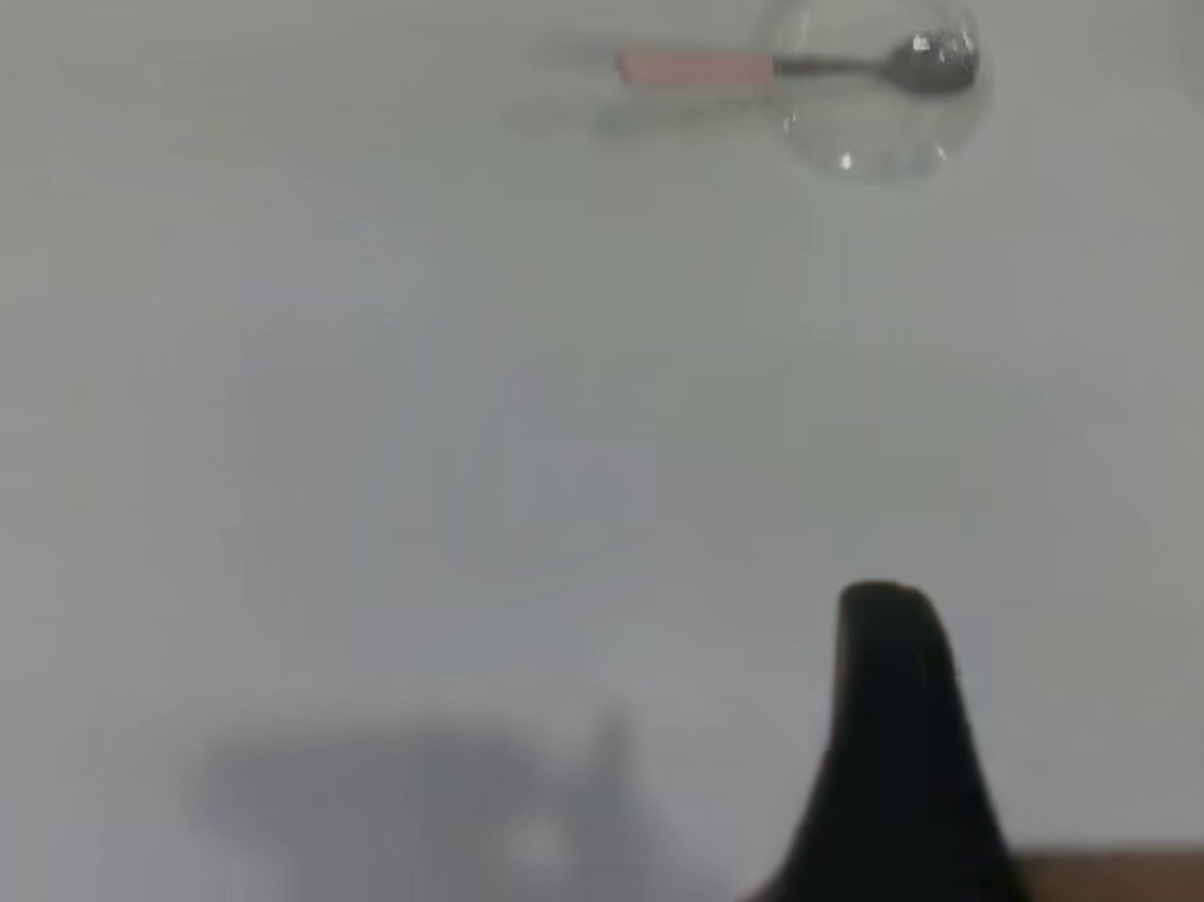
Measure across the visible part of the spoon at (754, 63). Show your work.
True size ≈ 14.1 cm
Edges: (617, 63), (978, 63)
Apparent size = 978 - 617 = 361 px
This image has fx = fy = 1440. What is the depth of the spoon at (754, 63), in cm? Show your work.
Distance from the camera = focal length × true size / apparent size = 1440 × 14.1 / 361 = 56.2 cm
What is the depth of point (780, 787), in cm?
48.1
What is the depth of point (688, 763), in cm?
47.9
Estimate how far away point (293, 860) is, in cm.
45.9
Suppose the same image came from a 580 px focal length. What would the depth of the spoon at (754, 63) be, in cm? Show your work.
Distance from the camera = focal length × true size / apparent size = 580 × 14.1 / 361 = 22.7 cm
